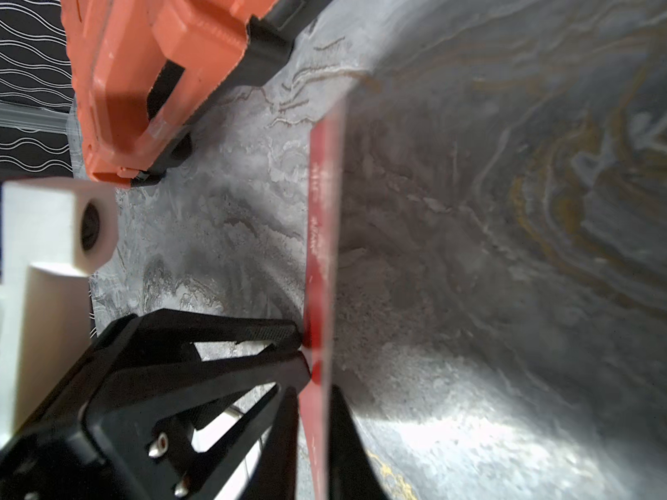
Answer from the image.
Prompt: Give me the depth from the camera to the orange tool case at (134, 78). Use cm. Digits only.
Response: 16.5

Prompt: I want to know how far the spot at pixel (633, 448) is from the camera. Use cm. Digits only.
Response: 8.1

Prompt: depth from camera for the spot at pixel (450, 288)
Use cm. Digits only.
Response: 10.5

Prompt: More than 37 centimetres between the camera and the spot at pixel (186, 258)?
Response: Nope.

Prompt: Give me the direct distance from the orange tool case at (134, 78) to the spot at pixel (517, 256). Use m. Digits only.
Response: 0.222

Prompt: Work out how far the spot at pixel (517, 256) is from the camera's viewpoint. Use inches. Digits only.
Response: 3.6

